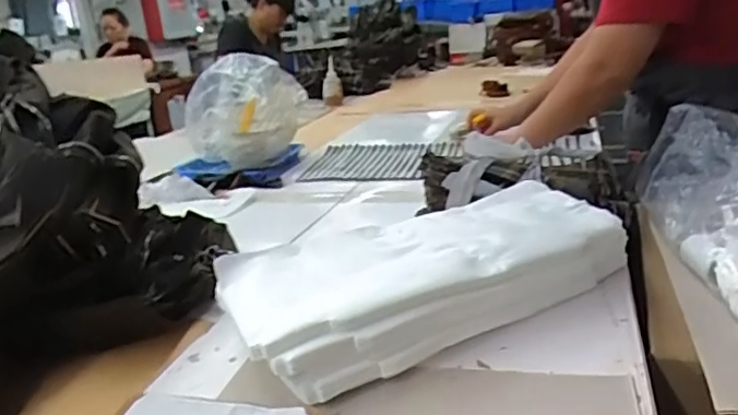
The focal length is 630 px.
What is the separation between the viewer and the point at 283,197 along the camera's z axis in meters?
1.17

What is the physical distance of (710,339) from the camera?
0.60 m

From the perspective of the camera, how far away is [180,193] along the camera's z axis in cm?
118.8

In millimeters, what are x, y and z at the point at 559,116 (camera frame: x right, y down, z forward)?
(336, -161, 1115)

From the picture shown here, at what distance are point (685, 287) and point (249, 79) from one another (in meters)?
0.92

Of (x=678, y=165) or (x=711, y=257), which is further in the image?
(x=678, y=165)

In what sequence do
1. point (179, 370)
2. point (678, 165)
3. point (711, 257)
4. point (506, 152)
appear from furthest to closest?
point (506, 152)
point (678, 165)
point (711, 257)
point (179, 370)

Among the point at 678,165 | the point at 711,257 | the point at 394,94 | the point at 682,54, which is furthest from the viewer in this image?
the point at 394,94

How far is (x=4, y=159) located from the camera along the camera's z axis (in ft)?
2.18

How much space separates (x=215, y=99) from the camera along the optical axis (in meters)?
1.31

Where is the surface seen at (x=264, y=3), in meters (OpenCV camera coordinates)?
(-0.433, -0.846, 2.632)

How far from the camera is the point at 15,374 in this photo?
60.9cm

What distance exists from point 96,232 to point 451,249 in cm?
36.6

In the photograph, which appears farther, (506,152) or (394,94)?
(394,94)

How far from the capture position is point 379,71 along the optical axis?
111.84 inches

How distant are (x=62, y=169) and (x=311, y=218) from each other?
557 mm

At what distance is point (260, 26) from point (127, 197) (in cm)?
210.4

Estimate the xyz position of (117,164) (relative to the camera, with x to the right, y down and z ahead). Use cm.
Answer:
(-27.7, -4.7, 69.6)

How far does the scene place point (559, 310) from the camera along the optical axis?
0.67m

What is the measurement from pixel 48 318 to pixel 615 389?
54.2 centimetres

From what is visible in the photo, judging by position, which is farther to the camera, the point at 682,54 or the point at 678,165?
the point at 682,54

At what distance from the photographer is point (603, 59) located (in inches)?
38.50

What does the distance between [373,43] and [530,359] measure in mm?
2422
